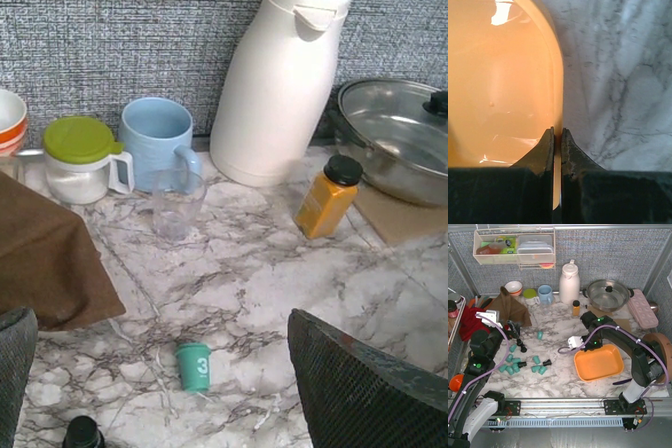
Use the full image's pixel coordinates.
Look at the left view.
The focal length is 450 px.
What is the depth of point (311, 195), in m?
0.56
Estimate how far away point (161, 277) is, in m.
0.52
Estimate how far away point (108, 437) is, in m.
0.40
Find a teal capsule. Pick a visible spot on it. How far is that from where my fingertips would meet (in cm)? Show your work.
Where the fingertips would meet: pixel (145, 318), depth ≈ 15.0 cm
Teal capsule: pixel (192, 366), depth ≈ 42.7 cm
Forward = object depth - fingertip depth = 42.7 - 15.0 = 27.7 cm
Right of the fingertips ≈ 3.3 cm
Down from the fingertips ≈ 7.9 cm
Straight-line distance = √(forward² + right² + down²) = √(27.7² + 3.3² + 7.9²) = 29.0 cm
